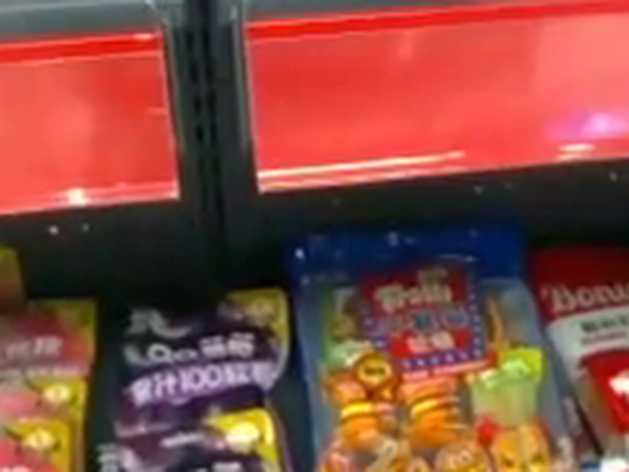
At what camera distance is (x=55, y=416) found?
615 mm

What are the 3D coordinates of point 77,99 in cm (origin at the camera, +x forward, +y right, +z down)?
(23.5, -5.3, -3.0)

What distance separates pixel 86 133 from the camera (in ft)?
0.779

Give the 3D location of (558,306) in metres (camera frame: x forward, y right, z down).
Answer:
(0.696, 0.167, 0.050)

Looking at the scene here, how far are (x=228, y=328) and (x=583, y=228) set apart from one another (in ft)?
0.895

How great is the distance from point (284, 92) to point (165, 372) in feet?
1.450

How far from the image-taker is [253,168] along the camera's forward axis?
0.807 feet

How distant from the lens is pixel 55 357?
65.9cm

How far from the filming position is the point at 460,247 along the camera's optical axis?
0.702 meters

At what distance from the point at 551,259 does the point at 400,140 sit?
52.2 cm

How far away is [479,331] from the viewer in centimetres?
65.0

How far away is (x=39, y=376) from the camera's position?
644 millimetres

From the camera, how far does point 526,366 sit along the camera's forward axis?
63.4 centimetres

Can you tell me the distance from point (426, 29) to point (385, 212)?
478 millimetres

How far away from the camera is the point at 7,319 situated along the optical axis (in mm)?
683

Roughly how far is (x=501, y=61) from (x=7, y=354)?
499 millimetres

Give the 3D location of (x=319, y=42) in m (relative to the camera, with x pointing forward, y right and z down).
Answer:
(0.234, 0.002, -0.043)
